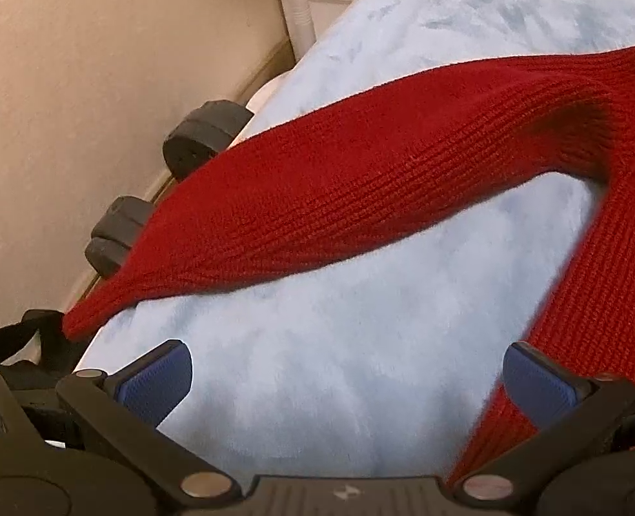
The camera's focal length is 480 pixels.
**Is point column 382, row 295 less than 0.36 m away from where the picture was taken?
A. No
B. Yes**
B.

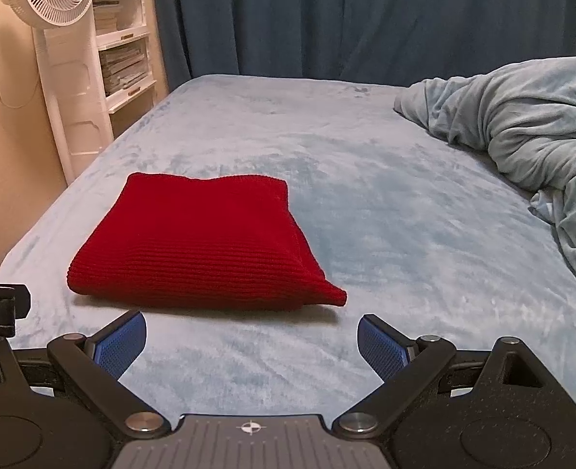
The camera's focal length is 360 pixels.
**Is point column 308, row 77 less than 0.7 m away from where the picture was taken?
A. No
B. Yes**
A.

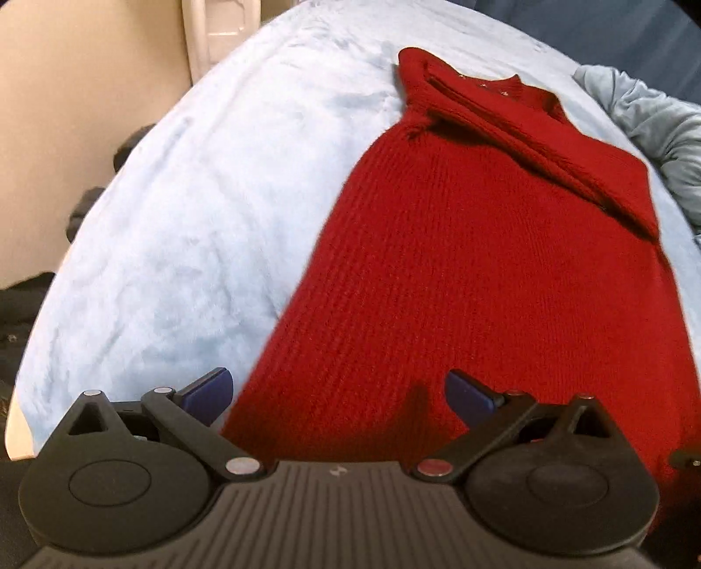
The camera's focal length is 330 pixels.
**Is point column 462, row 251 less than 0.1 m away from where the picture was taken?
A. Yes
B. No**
B.

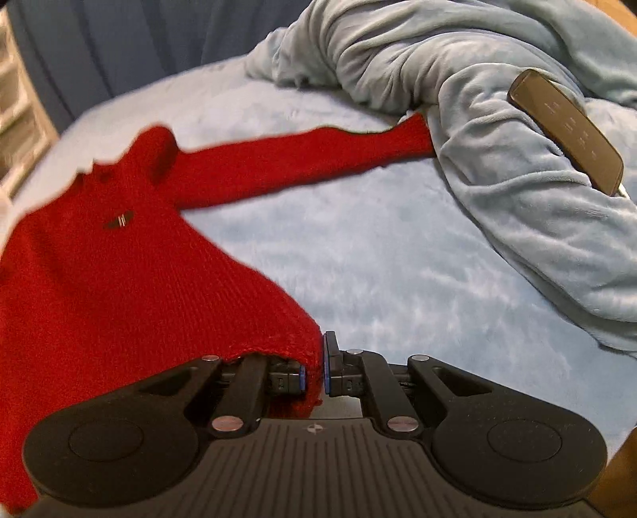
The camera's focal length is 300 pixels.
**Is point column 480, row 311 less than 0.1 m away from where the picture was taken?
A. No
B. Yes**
A.

